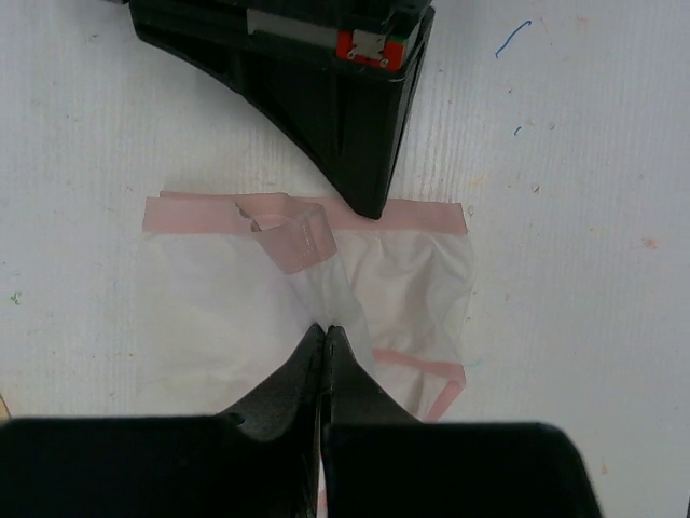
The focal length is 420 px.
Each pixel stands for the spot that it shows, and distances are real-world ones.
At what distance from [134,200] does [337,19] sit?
0.14 m

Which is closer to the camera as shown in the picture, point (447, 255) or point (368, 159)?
point (368, 159)

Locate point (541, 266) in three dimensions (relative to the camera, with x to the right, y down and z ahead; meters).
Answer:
(0.100, 0.002, 0.220)

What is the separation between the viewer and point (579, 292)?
0.22 m

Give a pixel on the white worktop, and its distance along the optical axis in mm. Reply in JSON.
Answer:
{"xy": [582, 162], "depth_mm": 215}

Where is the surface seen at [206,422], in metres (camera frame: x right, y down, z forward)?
(-0.012, 0.013, 0.034)

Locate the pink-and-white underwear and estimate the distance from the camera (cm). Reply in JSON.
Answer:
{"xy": [404, 283], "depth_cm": 21.5}

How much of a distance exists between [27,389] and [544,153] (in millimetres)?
289

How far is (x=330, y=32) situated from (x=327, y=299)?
0.12 m

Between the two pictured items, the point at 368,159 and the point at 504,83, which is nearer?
the point at 368,159

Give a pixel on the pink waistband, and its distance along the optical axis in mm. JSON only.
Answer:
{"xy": [426, 219], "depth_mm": 212}

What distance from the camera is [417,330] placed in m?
0.22

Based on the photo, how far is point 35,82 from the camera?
7.59 inches

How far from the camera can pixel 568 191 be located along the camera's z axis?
0.22m

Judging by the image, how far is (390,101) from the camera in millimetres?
144

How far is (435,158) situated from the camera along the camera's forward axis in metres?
0.21

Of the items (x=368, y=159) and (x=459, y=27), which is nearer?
(x=368, y=159)

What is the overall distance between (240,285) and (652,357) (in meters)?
0.23

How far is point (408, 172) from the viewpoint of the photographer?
0.21 metres

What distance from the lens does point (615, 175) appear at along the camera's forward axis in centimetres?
21.7
